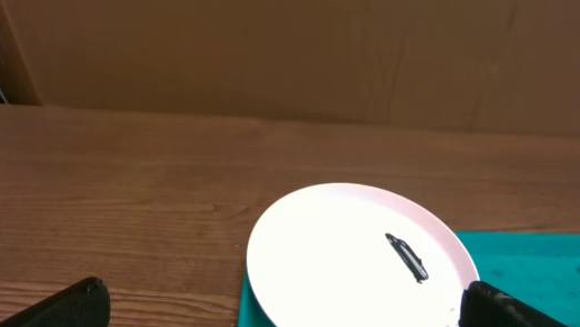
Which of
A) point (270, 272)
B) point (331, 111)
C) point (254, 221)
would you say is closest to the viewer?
point (270, 272)

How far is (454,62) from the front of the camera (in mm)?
562

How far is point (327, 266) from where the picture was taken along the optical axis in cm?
31.4

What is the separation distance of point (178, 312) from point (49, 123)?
44.8cm

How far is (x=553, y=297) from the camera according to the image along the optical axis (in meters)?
0.309

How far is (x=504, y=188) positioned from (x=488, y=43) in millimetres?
226

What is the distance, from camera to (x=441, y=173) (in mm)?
491

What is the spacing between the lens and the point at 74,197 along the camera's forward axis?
15.93 inches

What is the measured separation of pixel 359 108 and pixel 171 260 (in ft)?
1.325

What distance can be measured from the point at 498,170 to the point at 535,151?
0.369 feet

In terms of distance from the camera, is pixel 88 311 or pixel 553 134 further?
pixel 553 134

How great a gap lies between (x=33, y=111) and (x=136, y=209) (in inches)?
14.45

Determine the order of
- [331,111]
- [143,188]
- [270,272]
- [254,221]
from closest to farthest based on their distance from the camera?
[270,272], [254,221], [143,188], [331,111]

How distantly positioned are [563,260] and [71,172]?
552 mm

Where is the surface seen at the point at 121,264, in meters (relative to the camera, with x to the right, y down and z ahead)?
(-0.151, 0.091, 0.322)

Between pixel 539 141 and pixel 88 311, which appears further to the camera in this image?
pixel 539 141

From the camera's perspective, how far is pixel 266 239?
0.312 m

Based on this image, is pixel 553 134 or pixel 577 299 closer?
pixel 577 299

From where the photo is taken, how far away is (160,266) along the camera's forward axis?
0.322 m

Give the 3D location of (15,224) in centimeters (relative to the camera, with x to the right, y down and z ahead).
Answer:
(-27.8, 6.1, 36.0)

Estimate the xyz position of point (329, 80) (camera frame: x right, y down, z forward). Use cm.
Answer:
(6.3, -13.3, 59.0)

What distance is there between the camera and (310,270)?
0.310m

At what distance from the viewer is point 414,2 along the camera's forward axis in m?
0.519
